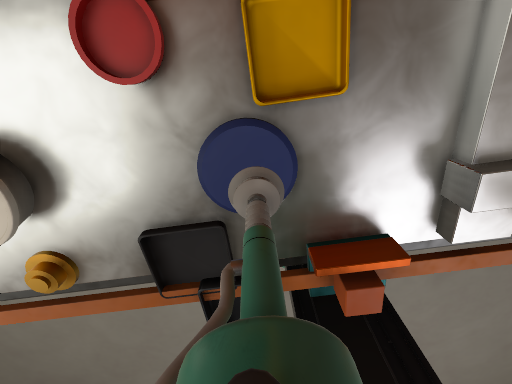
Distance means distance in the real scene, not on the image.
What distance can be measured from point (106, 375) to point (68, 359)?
305 millimetres

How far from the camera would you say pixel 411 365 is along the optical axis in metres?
0.535

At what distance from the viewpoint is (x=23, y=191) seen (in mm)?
290

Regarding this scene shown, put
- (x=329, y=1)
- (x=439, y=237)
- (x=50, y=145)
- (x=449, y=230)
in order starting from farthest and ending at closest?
(x=439, y=237)
(x=449, y=230)
(x=50, y=145)
(x=329, y=1)

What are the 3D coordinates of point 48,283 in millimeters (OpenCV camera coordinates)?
(-290, 128, 334)

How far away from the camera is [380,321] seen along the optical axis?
2.091ft

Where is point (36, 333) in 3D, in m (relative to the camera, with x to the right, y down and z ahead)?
(-1.490, 0.961, 1.622)

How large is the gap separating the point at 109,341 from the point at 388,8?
7.287 feet

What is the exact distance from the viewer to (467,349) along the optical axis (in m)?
1.825

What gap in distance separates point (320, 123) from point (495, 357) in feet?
9.120

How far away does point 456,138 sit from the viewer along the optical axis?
29.2cm

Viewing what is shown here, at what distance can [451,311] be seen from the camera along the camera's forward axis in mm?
1639

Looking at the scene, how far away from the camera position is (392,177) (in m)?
0.312

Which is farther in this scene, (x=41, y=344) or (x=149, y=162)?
(x=41, y=344)

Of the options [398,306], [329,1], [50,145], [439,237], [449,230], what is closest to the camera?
[329,1]

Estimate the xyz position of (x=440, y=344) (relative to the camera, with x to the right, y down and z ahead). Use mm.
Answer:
(1383, 1143, 1790)

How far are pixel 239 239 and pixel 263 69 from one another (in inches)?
8.75

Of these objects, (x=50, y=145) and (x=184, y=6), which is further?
(x=50, y=145)

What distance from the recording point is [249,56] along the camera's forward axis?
0.233 meters

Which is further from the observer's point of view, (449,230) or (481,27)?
(449,230)

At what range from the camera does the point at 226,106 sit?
0.270 meters

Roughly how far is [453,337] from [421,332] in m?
0.267

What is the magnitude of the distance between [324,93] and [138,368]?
233.9 cm
